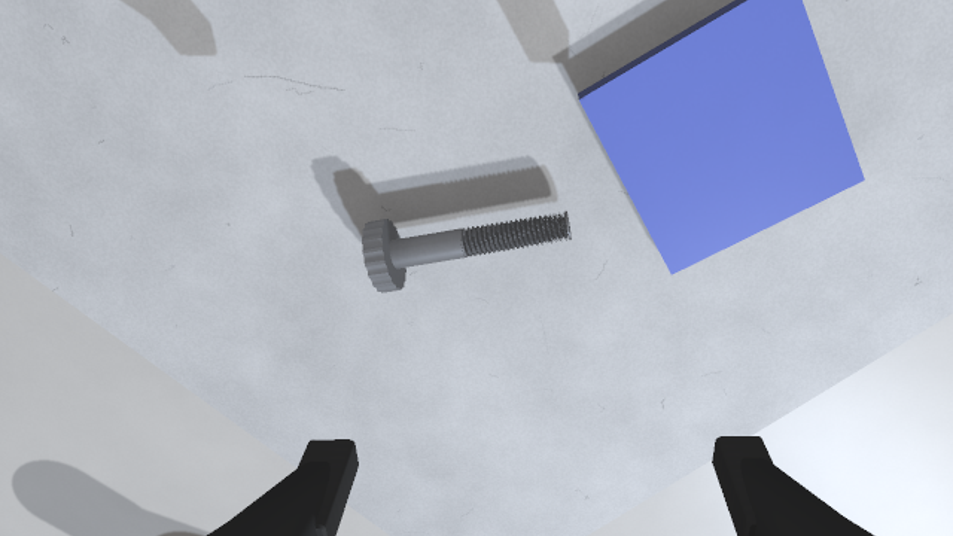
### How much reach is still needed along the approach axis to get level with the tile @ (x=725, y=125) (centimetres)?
Moving straight along its axis, the tool tip reaches the level of the tile @ (x=725, y=125) after 6.4 centimetres.

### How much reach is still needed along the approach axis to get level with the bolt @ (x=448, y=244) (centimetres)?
Moving straight along its axis, the tool tip reaches the level of the bolt @ (x=448, y=244) after 6.1 centimetres.

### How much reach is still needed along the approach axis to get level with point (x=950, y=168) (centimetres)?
Moving straight along its axis, the tool tip reaches the level of point (x=950, y=168) after 7.1 centimetres.

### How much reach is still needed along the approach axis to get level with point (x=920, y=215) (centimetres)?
Moving straight along its axis, the tool tip reaches the level of point (x=920, y=215) after 7.1 centimetres.

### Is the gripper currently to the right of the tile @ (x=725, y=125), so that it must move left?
no

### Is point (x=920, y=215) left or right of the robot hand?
To reach point (x=920, y=215), the hand has to go right.

